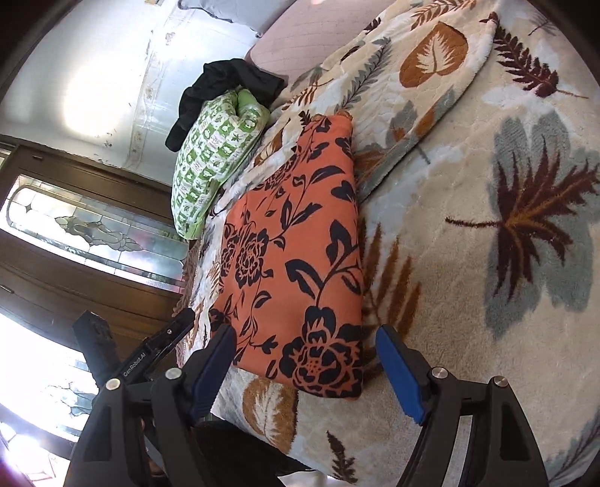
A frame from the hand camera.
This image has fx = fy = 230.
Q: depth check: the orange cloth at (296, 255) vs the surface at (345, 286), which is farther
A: orange cloth at (296, 255)
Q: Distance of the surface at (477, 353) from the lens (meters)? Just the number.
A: 0.099
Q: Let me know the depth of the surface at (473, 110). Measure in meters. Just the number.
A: 0.131
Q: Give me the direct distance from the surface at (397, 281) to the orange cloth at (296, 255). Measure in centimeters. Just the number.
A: 8.3
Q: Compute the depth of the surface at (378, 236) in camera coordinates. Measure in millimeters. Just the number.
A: 192
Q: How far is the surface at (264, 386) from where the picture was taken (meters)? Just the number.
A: 0.250
